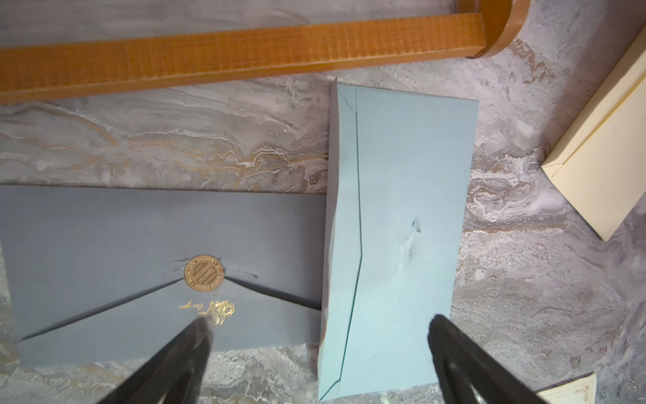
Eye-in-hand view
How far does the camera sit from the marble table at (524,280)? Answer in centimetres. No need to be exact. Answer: Depth: 20 centimetres.
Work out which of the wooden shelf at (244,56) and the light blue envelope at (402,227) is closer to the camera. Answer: The wooden shelf.
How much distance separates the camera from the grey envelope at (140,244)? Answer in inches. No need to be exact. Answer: Roughly 6 inches from the viewpoint.
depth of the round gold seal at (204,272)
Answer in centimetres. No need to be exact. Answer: 15 centimetres.
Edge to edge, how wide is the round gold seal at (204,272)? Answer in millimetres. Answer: 26 millimetres, roughly.
